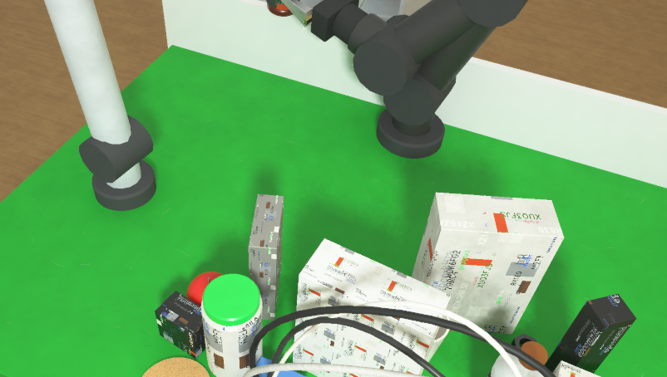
Looking at the box at (x=487, y=255) and the jar at (x=278, y=4), what sits nearer the lens is the box.
By my estimate, pixel (x=144, y=117) is 1.175 meters from the camera.
The distance from the jar at (x=278, y=4) to the box at (x=487, y=255) is 0.630 meters.
